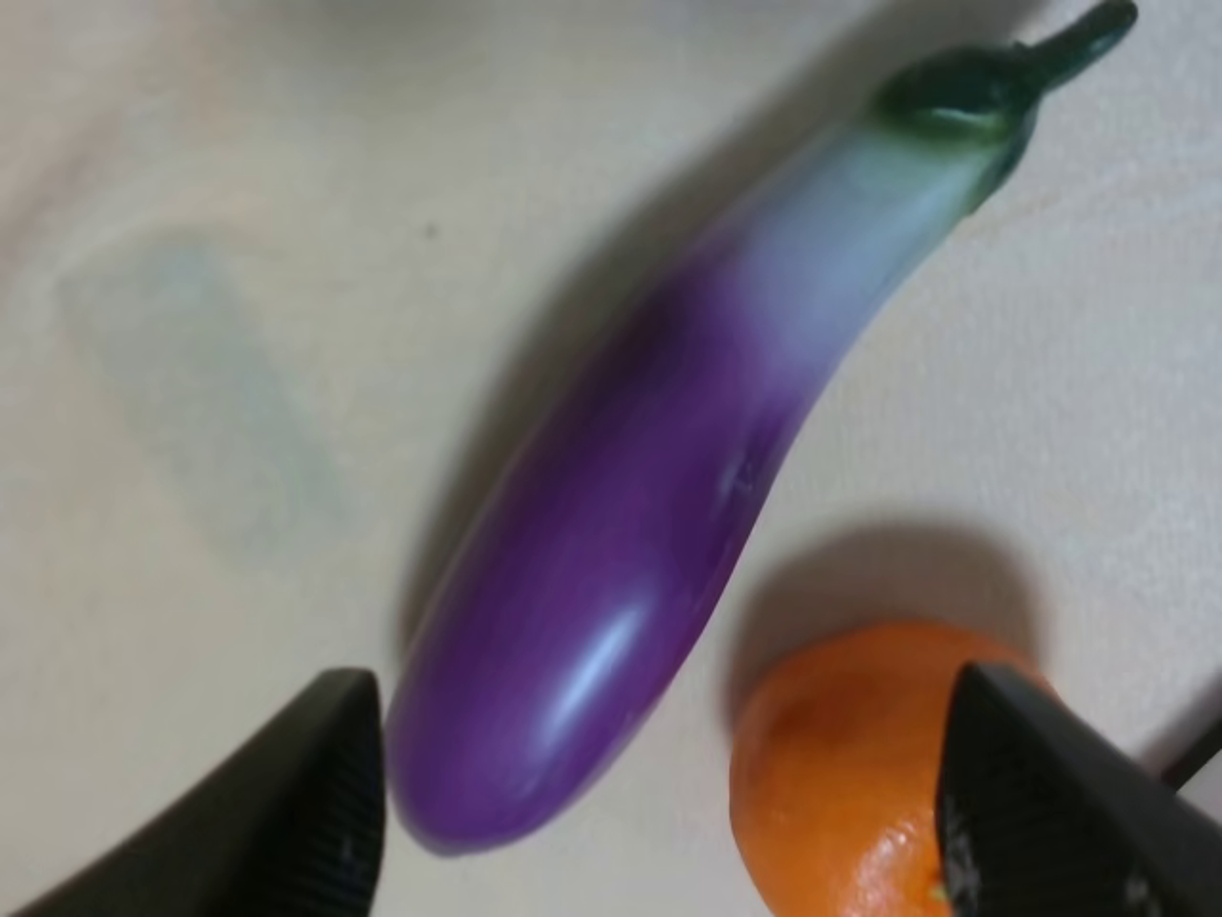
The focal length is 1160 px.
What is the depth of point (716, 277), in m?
0.169
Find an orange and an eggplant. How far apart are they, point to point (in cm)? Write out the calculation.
Orange: at (869, 774), depth: about 19.9 cm
Eggplant: at (657, 469), depth: about 16.9 cm
Difference in the image plane: about 6.4 cm
Depth difference = 19.9 - 16.9 = 3.0 cm
Straight-line distance = sqrt(difference in the image plane^2 + depth difference^2) = sqrt(6.4^2 + 3.0^2) = 7.1 cm
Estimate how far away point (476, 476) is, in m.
0.215
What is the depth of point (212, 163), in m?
0.198
